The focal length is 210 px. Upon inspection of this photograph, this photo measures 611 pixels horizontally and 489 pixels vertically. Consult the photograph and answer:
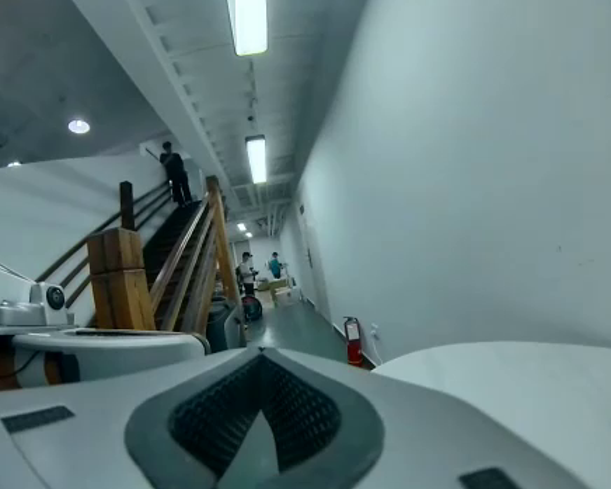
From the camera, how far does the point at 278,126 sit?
8.090ft

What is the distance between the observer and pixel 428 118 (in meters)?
0.743

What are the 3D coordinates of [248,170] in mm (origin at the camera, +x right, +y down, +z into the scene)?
(-979, -1329, 3536)

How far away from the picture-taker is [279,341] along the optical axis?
2883 millimetres

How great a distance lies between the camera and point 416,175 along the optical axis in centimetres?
91.1

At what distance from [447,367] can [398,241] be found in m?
0.809

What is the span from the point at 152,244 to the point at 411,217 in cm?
370.5

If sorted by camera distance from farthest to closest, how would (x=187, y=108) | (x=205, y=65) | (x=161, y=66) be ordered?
1. (x=187, y=108)
2. (x=205, y=65)
3. (x=161, y=66)

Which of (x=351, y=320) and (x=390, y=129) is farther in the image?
(x=351, y=320)

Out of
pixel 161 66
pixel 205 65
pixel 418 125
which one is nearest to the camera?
pixel 418 125

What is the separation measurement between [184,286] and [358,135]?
152.2cm

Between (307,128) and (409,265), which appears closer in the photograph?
(409,265)

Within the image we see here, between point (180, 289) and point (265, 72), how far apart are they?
190.6 centimetres

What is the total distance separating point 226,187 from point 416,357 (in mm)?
3702

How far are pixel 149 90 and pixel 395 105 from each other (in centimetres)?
159.1

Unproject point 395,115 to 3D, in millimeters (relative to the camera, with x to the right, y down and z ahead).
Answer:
(454, -618, 923)

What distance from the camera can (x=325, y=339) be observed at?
8.852 feet

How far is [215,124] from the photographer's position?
2051 millimetres

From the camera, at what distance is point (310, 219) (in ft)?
10.639

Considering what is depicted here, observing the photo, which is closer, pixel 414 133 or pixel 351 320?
pixel 414 133

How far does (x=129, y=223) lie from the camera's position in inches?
100.32

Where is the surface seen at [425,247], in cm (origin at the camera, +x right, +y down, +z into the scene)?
(56.7, 1.2, 95.9)

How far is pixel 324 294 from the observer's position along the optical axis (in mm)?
3274
